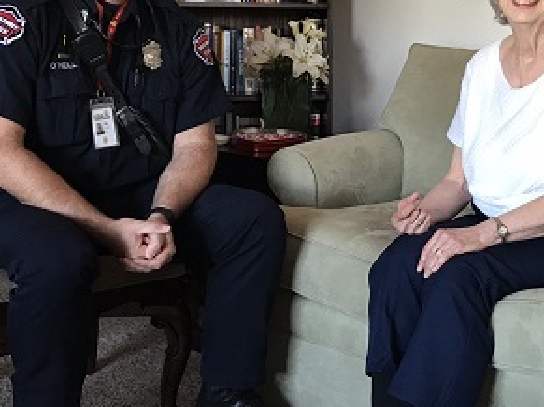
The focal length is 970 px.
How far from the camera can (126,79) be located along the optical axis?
2.15 metres

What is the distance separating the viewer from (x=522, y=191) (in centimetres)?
189

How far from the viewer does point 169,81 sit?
2.19 metres

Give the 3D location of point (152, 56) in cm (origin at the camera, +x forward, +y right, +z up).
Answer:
(216, -26, 32)

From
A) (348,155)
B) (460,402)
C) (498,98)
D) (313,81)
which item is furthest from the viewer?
(313,81)

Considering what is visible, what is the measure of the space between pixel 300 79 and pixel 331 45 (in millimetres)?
327

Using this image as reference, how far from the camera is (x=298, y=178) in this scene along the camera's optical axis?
2431 millimetres

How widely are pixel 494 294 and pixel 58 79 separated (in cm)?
99

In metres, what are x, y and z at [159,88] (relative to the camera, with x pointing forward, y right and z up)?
(2.17, -0.25, 0.25)

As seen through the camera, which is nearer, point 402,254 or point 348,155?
point 402,254

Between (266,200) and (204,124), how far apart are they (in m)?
0.24

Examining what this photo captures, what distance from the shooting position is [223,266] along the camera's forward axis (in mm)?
2085

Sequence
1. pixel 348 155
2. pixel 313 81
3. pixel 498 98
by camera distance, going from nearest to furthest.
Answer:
1. pixel 498 98
2. pixel 348 155
3. pixel 313 81

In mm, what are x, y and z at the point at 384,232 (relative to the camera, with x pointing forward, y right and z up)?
(2080, 241, -62)

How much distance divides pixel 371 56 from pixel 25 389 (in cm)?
189

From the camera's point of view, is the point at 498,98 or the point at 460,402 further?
the point at 498,98

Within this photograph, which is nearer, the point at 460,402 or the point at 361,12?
the point at 460,402

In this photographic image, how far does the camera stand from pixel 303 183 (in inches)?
95.6

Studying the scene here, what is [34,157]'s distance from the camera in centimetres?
199

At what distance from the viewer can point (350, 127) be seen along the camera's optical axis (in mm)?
3475

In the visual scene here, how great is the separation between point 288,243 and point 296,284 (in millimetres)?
91

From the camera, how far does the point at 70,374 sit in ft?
6.16

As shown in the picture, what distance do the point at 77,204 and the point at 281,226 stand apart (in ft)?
1.38
